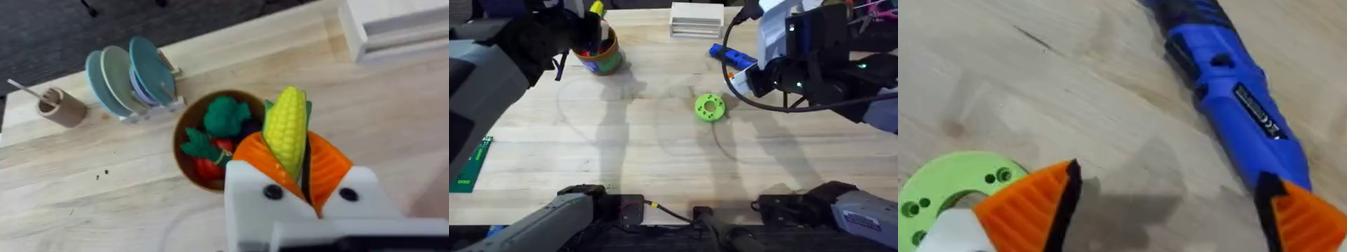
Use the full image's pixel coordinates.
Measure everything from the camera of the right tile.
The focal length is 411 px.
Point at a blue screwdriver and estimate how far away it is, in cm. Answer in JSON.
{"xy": [1220, 78], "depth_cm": 28.3}
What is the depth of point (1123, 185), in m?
0.30
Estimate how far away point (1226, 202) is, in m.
0.31
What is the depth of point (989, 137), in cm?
28.3
